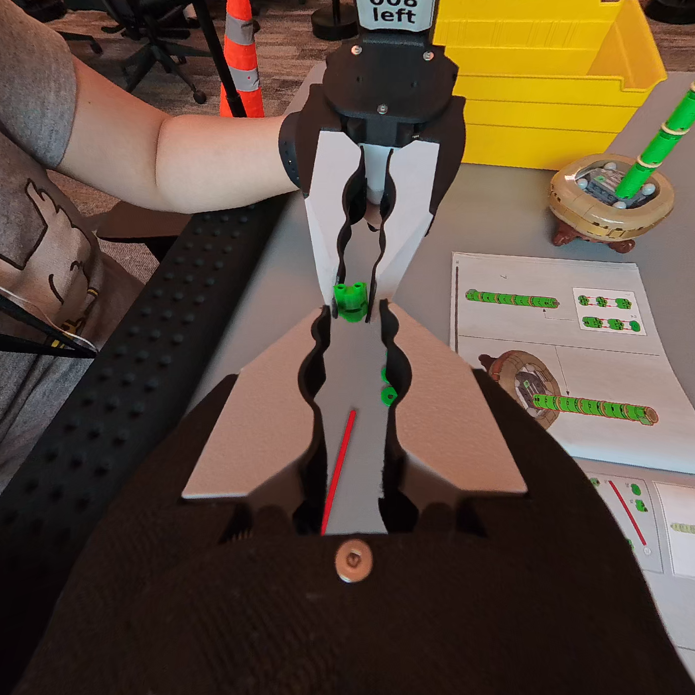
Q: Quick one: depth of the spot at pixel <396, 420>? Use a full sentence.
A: The camera is separated from the spot at pixel <396, 420> by 79 millimeters.
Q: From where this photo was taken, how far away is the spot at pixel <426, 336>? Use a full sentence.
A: The range from the camera to the spot at pixel <426, 336> is 110 millimeters.
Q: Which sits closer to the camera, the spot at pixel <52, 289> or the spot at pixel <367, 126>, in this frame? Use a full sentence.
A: Measured from the camera, the closer of the spot at pixel <52, 289> and the spot at pixel <367, 126> is the spot at pixel <367, 126>.
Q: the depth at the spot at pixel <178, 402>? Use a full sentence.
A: The camera sees the spot at pixel <178, 402> at a depth of 273 millimeters.
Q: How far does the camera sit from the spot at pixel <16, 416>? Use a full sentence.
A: The spot at pixel <16, 416> sits 286 millimeters from the camera.
